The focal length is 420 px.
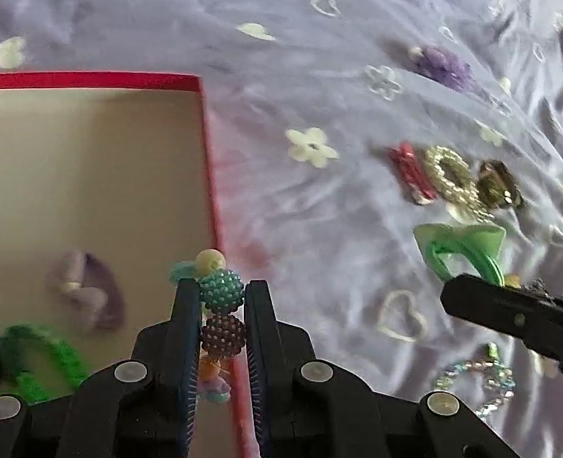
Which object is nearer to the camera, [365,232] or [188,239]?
[188,239]

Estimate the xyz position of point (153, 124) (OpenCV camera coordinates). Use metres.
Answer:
(-0.095, -0.078, 0.293)

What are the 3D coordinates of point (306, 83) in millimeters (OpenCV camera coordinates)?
(26, -133, 370)

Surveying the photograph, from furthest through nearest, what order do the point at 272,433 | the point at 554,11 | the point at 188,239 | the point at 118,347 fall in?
the point at 554,11, the point at 188,239, the point at 118,347, the point at 272,433

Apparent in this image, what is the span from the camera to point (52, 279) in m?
0.20

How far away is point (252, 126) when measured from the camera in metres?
0.32

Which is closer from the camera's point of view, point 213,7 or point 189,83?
point 189,83

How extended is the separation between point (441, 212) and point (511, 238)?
0.274ft

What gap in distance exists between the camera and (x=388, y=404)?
0.08 metres

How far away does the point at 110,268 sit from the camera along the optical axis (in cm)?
22.3

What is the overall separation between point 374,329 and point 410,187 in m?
0.14

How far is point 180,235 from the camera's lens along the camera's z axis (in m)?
0.25

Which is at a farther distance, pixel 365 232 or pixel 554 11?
pixel 554 11

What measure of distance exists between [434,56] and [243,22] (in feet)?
0.80

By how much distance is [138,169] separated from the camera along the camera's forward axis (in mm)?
268

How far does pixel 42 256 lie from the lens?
0.700ft

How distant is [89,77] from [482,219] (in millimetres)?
359

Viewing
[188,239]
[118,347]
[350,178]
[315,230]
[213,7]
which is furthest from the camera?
[213,7]

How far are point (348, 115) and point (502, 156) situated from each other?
19.6cm

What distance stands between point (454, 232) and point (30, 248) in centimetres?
23.2

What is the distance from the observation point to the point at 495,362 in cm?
25.5

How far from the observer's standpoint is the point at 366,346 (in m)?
0.24

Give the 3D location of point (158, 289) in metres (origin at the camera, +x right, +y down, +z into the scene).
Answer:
(-0.068, 0.035, 0.224)
